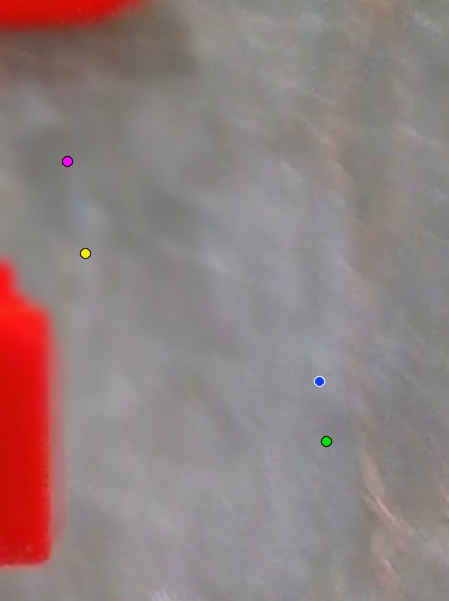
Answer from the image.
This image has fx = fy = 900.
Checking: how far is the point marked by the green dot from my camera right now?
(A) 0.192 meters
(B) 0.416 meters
A
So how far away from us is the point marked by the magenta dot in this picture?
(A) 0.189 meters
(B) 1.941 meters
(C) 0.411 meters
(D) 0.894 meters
A
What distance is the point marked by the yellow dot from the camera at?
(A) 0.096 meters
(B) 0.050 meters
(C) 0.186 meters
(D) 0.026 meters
C
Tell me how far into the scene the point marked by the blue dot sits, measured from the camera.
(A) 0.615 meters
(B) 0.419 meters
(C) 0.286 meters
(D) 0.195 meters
D
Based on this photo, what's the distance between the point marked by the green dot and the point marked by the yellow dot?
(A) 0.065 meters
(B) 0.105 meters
A
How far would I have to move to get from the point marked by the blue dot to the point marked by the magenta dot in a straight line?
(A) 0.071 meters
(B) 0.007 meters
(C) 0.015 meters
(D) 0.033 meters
A
